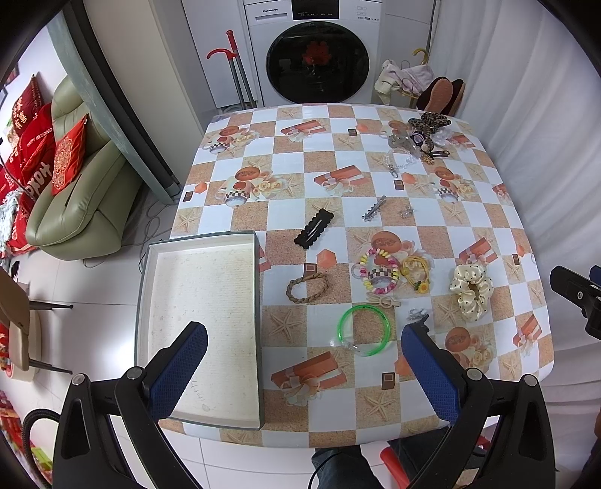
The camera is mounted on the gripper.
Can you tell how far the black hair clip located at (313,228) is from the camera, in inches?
15.0
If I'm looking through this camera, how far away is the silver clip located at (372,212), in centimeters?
38.8
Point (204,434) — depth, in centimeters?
25.8
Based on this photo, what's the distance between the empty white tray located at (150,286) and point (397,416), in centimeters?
45.7
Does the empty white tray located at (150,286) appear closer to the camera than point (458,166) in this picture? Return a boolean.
True
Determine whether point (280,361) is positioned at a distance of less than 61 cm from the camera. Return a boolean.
True
